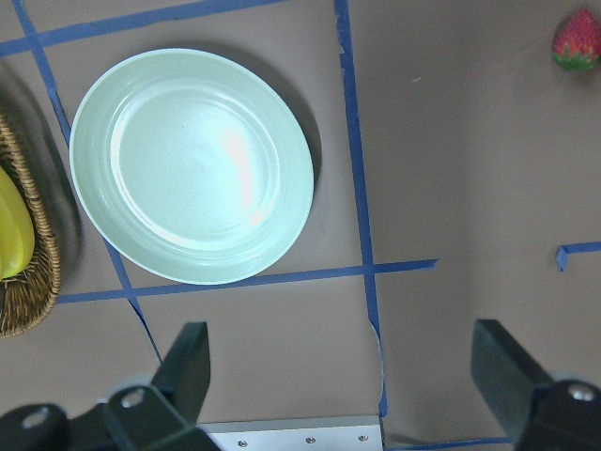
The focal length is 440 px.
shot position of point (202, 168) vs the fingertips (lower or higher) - higher
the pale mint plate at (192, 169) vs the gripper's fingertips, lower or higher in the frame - higher
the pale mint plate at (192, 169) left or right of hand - left
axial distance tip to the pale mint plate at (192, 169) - 9 in
